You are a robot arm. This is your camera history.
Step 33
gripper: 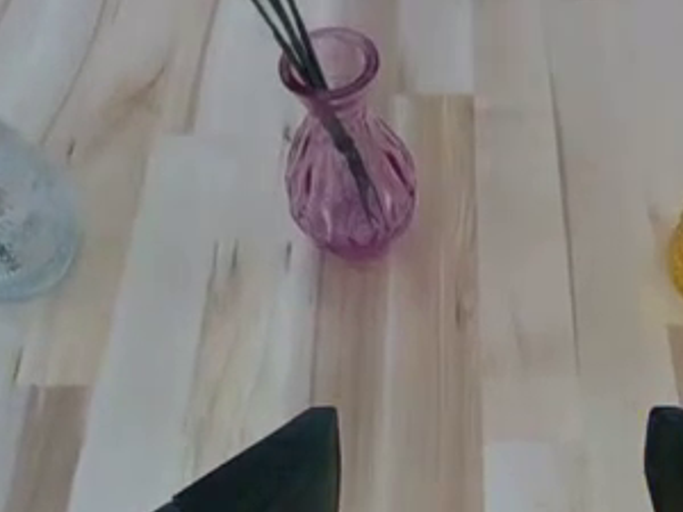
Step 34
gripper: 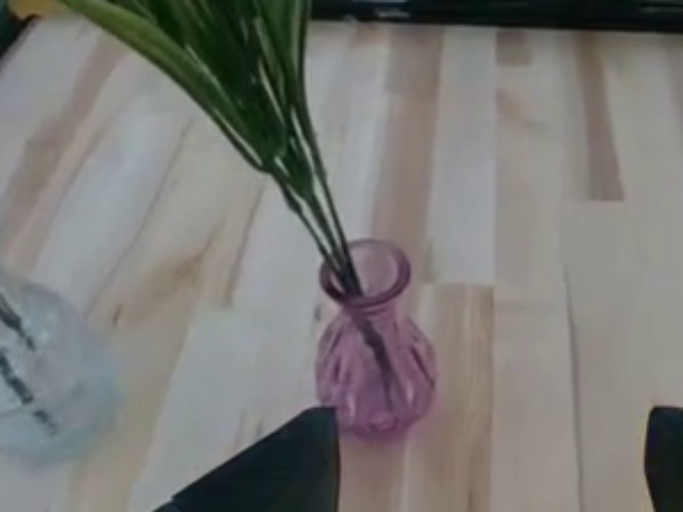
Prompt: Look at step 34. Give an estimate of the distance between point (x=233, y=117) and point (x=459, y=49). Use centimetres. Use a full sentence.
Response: Going straight from point (x=233, y=117) to point (x=459, y=49) covers 42 centimetres.

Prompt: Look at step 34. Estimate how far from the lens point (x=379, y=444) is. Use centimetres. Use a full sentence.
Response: The z-distance from the camera to point (x=379, y=444) is 38 centimetres.

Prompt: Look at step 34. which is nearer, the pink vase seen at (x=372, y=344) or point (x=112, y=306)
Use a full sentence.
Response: Comparing the pink vase seen at (x=372, y=344) with point (x=112, y=306), the nearer to the camera is the pink vase seen at (x=372, y=344).

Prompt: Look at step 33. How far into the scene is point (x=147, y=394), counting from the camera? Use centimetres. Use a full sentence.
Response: Along the camera's viewing axis, point (x=147, y=394) is 35 centimetres out.

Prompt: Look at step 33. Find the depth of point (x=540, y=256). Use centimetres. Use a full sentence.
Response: Relative to the camera, point (x=540, y=256) sits at a depth of 36 centimetres.

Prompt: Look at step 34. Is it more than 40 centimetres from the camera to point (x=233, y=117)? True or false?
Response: False.

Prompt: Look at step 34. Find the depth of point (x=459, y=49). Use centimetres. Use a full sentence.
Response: From the lens, point (x=459, y=49) is about 62 centimetres away.

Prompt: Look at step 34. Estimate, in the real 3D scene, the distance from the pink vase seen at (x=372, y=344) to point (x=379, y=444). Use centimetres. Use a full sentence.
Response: As the crow flies, the pink vase seen at (x=372, y=344) to point (x=379, y=444) is 7 centimetres.

